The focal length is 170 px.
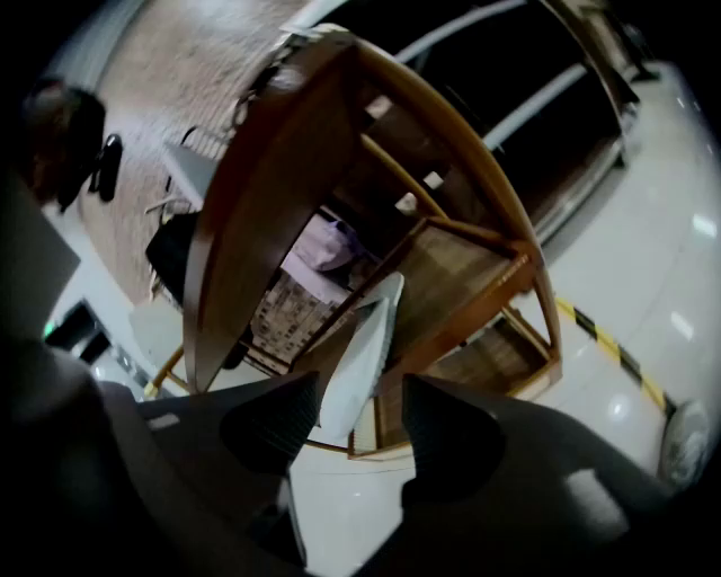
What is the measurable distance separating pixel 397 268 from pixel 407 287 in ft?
0.35

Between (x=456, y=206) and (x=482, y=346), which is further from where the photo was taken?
(x=482, y=346)

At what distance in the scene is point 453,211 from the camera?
1.209ft

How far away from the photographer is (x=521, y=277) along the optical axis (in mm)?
112

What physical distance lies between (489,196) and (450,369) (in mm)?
598

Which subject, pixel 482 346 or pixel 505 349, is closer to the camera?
pixel 505 349

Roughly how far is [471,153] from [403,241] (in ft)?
0.97

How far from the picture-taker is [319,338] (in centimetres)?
54.5

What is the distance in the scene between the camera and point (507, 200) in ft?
0.34

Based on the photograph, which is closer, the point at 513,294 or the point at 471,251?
the point at 513,294

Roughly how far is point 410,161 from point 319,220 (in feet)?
0.95

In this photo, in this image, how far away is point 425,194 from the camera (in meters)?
0.31

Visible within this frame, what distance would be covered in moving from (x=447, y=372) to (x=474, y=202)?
544 millimetres

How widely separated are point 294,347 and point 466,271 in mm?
1435

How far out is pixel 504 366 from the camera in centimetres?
38.8

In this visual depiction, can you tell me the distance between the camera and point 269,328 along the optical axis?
1.23 m

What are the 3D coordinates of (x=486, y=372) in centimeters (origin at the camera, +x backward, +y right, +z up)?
(-42.3, 38.0, -26.0)

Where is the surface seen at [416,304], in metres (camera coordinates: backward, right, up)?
(-0.231, 0.075, -0.024)

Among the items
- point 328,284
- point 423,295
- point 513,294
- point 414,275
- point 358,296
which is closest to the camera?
point 513,294

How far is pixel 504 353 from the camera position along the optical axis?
409mm

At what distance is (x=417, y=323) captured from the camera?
0.663 feet

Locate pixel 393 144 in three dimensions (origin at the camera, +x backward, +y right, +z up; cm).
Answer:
(-31.7, 7.2, 32.7)

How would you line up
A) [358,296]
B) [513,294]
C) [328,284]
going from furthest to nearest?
1. [328,284]
2. [358,296]
3. [513,294]
